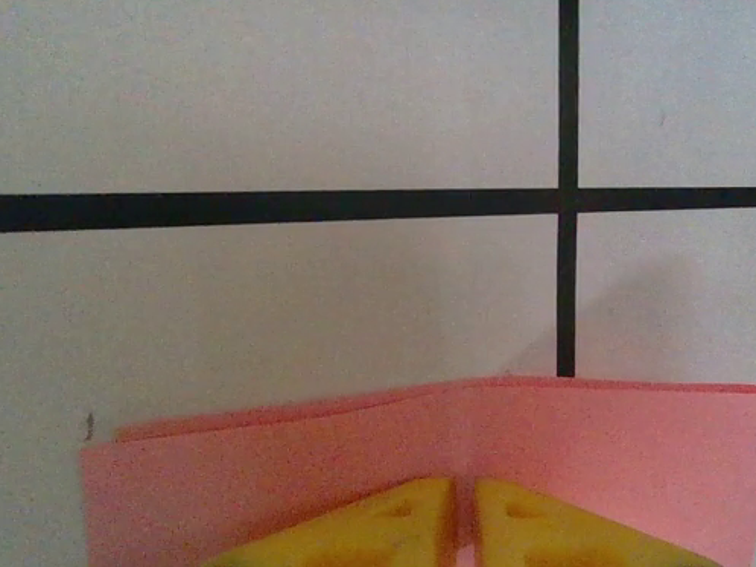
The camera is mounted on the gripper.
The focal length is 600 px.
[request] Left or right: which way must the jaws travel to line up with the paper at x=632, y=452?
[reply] right
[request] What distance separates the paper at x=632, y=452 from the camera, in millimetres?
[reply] 104 mm
